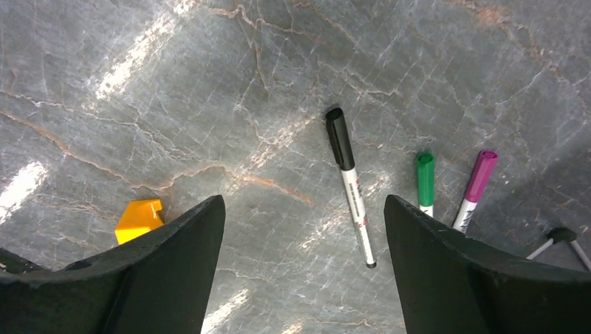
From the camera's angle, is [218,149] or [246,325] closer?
[218,149]

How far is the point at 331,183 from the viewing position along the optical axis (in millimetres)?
232

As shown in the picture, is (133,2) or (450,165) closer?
(133,2)

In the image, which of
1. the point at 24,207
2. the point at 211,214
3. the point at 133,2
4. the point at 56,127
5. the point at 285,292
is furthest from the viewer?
the point at 285,292

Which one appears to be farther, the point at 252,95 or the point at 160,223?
the point at 160,223

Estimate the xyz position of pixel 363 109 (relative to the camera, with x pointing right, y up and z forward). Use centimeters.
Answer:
(4.5, 3.8, 20.9)

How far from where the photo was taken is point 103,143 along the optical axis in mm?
196

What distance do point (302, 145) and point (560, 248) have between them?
0.290m

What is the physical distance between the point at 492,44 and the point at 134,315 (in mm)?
235

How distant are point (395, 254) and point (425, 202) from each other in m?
0.124

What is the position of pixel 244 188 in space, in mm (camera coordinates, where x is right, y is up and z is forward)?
(-35, -15, 224)

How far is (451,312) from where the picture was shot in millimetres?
80

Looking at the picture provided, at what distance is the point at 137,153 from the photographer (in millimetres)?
201

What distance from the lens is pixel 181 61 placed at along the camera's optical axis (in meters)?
0.181

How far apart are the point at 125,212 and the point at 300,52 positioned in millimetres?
147

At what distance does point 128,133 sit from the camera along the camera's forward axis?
195 mm

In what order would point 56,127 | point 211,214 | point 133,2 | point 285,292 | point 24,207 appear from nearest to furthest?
point 211,214, point 133,2, point 56,127, point 24,207, point 285,292

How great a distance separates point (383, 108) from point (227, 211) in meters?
0.129

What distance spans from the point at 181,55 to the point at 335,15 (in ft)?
0.291

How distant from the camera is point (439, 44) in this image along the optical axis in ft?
0.642

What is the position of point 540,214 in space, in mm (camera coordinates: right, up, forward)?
(220, -43, 279)

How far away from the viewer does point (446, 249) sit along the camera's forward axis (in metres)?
0.085

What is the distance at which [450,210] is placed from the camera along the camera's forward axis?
26.0cm
